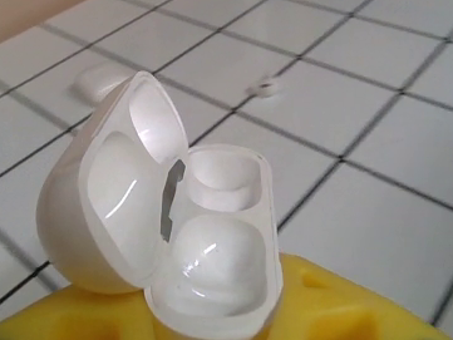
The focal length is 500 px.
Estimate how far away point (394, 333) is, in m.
0.07
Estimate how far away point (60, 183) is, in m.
0.07
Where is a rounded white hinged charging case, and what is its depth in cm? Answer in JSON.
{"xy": [200, 251], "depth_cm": 8.5}
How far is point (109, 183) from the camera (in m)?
0.08
